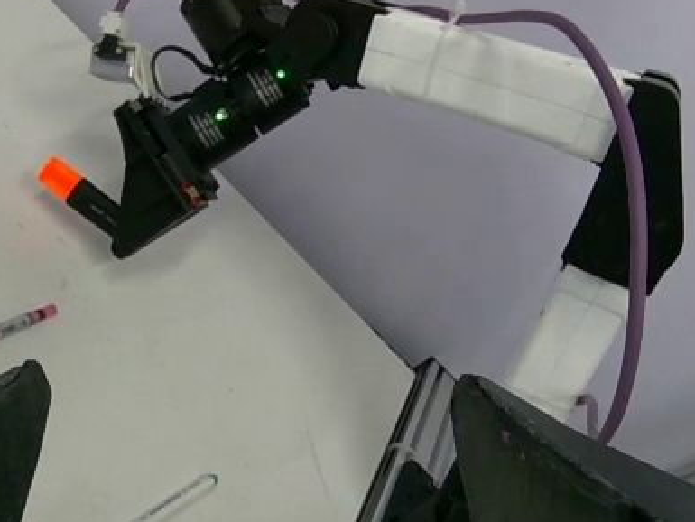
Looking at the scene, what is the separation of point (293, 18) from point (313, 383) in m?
0.370

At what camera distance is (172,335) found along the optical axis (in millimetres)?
632

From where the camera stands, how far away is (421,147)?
0.808 metres

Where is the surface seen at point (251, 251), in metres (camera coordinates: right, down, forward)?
(-0.108, -0.010, 0.791)

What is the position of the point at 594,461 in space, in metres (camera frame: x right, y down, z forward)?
(0.033, 0.027, 0.097)

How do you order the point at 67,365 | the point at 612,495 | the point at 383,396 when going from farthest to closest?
1. the point at 383,396
2. the point at 67,365
3. the point at 612,495

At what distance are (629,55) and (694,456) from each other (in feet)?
1.582

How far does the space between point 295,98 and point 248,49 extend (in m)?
0.052

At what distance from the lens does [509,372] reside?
55.0cm

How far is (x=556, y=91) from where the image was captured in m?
0.473

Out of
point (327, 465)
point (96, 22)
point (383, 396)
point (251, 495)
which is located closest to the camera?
point (251, 495)

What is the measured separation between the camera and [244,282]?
750 mm

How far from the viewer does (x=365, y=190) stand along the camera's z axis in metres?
0.847

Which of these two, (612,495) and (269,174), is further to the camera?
(269,174)

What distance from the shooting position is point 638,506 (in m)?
0.081

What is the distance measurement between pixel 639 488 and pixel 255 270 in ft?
2.304

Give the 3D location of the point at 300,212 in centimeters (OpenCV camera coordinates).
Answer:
(-6.0, -6.0, 88.2)

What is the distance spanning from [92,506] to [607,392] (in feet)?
2.068

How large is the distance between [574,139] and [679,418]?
20.73 inches

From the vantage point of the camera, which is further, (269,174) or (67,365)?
(269,174)

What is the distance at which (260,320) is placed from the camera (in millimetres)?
732

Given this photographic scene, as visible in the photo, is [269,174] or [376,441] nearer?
[376,441]

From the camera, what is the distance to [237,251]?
0.775 metres
